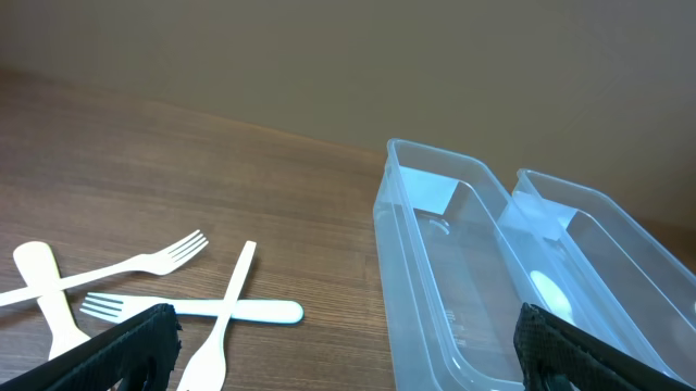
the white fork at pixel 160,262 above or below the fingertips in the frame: Above.
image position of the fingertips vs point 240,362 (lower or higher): Higher.
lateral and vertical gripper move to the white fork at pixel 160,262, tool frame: Left: 16.2 centimetres, down: 11.2 centimetres.
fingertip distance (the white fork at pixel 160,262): 26.4 centimetres.
